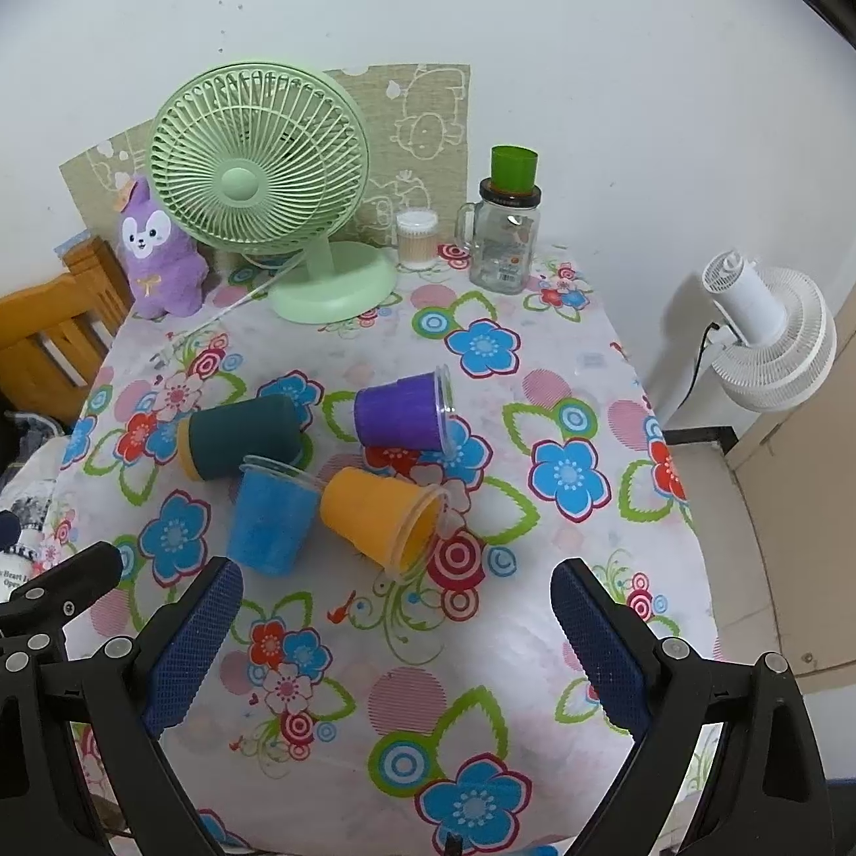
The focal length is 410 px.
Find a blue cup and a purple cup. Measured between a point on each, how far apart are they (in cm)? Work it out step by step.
Blue cup: at (271, 517), depth ≈ 28.7 cm
Purple cup: at (401, 412), depth ≈ 33.1 cm
Gap across the image ≈ 12.6 cm
Depth gap = 33.1 − 28.7 = 4.4 cm
Straight-line distance = √(gap across the image² + depth gap²) = √(12.6² + 4.4²) = 13.3 cm
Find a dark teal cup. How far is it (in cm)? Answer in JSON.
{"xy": [245, 435], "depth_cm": 34.1}
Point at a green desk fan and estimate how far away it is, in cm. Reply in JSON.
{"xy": [261, 191], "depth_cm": 28.9}
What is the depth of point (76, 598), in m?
0.098
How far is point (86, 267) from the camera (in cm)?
46.2
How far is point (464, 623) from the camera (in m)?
0.294
